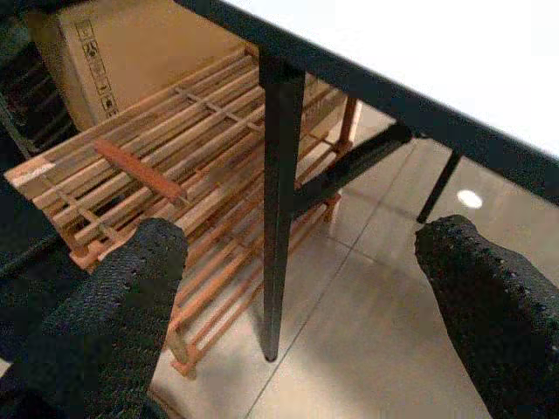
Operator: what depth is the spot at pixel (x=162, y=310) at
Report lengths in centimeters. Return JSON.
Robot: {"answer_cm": 8.3}
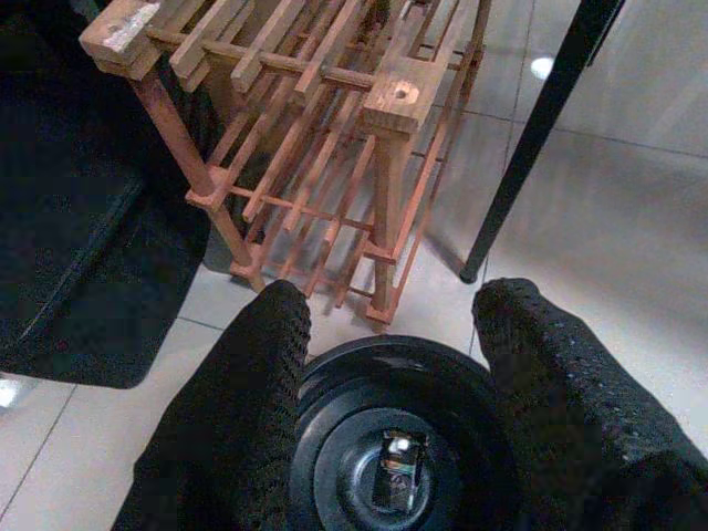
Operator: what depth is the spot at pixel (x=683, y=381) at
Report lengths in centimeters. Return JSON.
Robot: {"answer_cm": 63.0}
